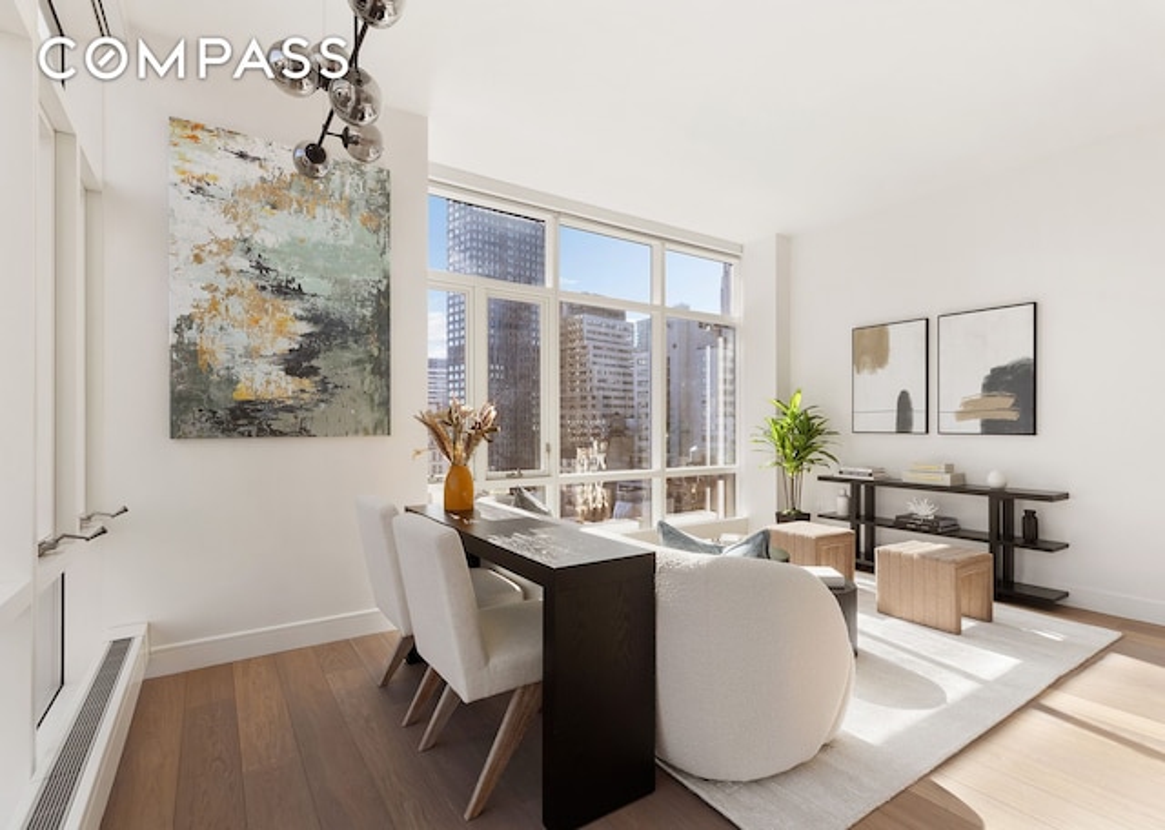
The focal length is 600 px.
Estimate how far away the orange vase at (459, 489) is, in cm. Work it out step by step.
Endpoints: (459, 464), (459, 515)
True size ~ 24.2 cm
Size in pixels = 515 - 464 = 51 px
Distance = focal length * true size / size in pixels = 600 * 24.2 / 51 = 284.7 cm
